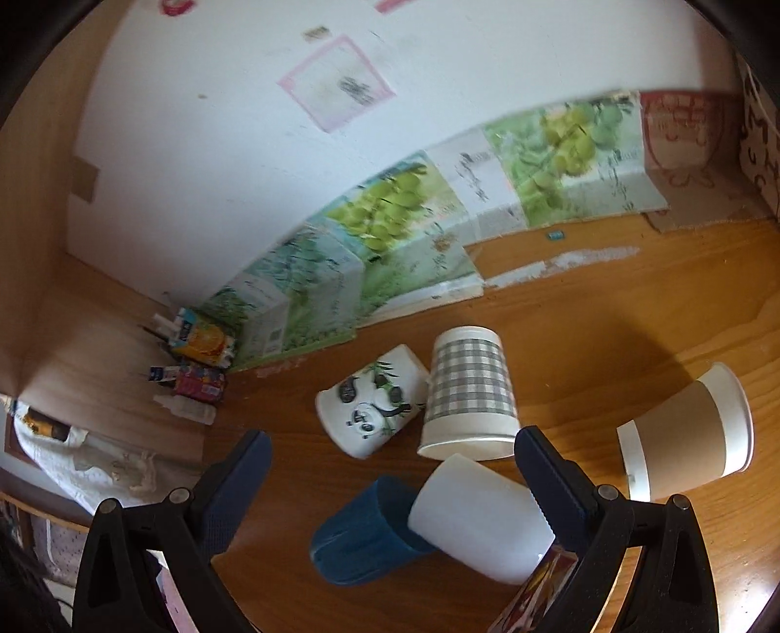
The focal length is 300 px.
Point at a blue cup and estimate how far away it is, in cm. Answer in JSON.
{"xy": [363, 530], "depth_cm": 18.2}
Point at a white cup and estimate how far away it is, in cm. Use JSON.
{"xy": [479, 518], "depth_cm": 15.0}
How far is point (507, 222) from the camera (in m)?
0.281
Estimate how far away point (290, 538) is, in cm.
29.4
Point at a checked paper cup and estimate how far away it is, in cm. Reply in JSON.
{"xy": [467, 392], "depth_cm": 18.0}
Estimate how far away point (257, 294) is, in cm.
46.8
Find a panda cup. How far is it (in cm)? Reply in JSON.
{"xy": [374, 402], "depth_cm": 22.5}
